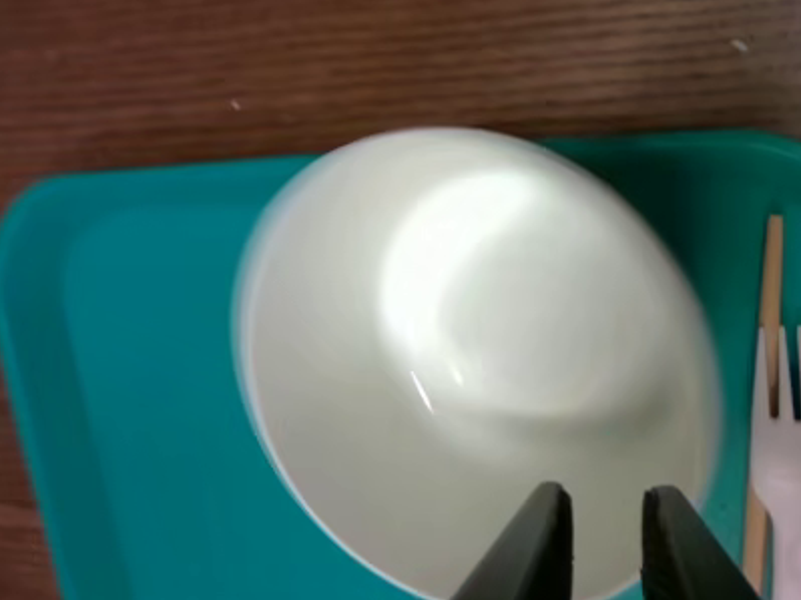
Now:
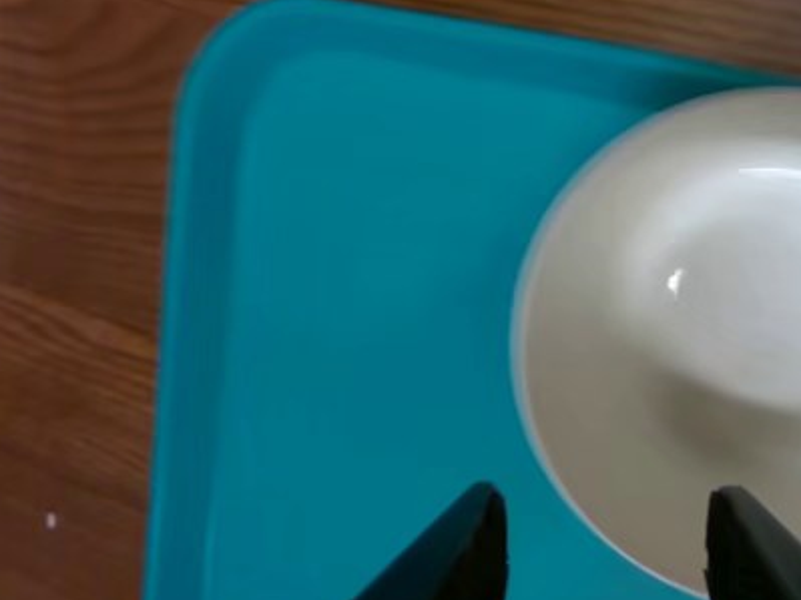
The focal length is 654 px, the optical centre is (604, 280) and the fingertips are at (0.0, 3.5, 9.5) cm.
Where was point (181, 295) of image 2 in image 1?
[45, 467]
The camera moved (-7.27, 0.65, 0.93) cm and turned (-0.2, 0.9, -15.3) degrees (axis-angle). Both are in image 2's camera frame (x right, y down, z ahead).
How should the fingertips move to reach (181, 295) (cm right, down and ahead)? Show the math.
Same point in image 1: (45, 467)
Lens distortion: small
Corrected for the turn = (45, 467) rotated by (0.2, -0.9, 15.3) degrees = (-2, 310)
Shift in x = -2 − 181 = -183 px
Pixels from centre = -2 − 604 = -606 px
Depth = (focal length × move right − pixels from centre × move ahead) / shift = (654 × (-7.27) − (-606) × 0.93) / (-183) = (-4754.58 − (-563.58)) / (-183) = -4191 / (-183) = 22.9 cm
Right of the camera ≈ -15.0 cm
Down from the camera ≈ 0.6 cm
Offset = (right, down, depth) − fingertips = (-15.0, 0.6, 22.9) − (0.0, 3.5, 9.5) = (-15.0, -2.9, 13.4) cm
Between the fingers? no
